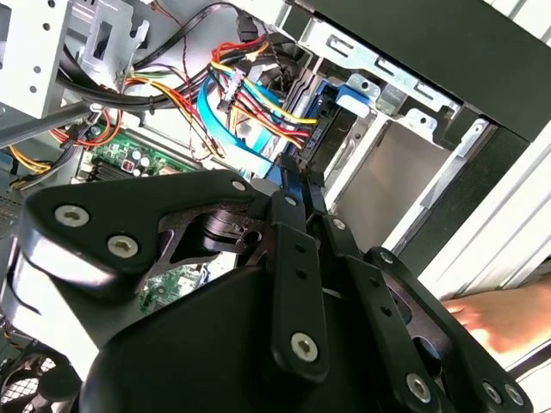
Which is farther from the spot the photo was taken from, the point at (113,26) or the point at (485,213)?
Answer: The point at (485,213)
How far back from the lens is the point at (527,41)? Measure in inches.
Answer: 5.8in
From the camera, how far is the point at (34,124)? Measure in inches.
Answer: 9.0in
Is the point at (58,106) less than 5in out from the lens? True or false?
Answer: False
Which one is more in the foreground, the point at (491,237) or the point at (260,354)?
Answer: The point at (260,354)
